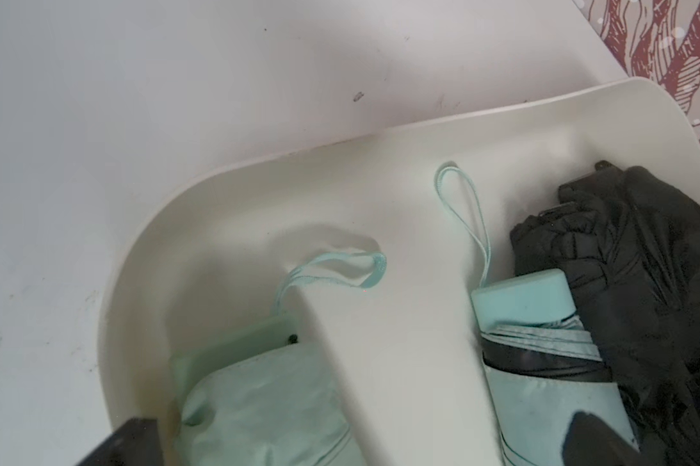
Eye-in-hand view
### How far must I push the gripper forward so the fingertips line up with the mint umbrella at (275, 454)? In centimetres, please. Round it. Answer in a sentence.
The fingertips would draw level with the mint umbrella at (275, 454) after a forward move of 3 cm.

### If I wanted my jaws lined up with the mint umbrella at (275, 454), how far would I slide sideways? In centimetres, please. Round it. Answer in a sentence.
The lateral move that lines the hand up with the mint umbrella at (275, 454) is 3 cm to the left.

